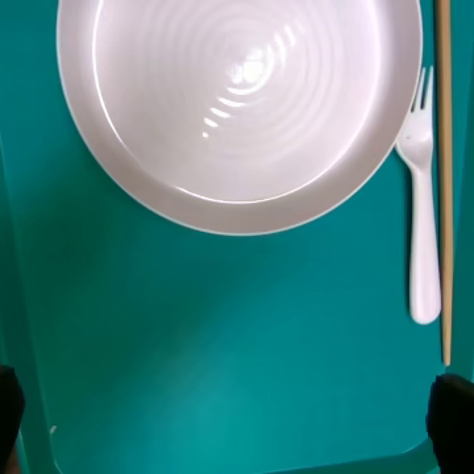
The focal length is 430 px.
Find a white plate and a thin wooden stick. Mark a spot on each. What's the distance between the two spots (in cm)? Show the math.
White plate: at (241, 98), depth ≈ 23.6 cm
Thin wooden stick: at (445, 45), depth ≈ 24.1 cm
Difference in the image plane ≈ 12.0 cm
Depth difference = 24.1 - 23.6 = 0.5 cm
Distance = √(difference in the image plane² + depth difference²) = √(12.0² + 0.5²) = 12.0 cm
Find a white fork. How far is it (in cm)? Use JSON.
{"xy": [414, 145], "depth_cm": 25.1}
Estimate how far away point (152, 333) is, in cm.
26.9
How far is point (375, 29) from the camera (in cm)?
23.4
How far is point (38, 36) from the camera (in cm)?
22.1
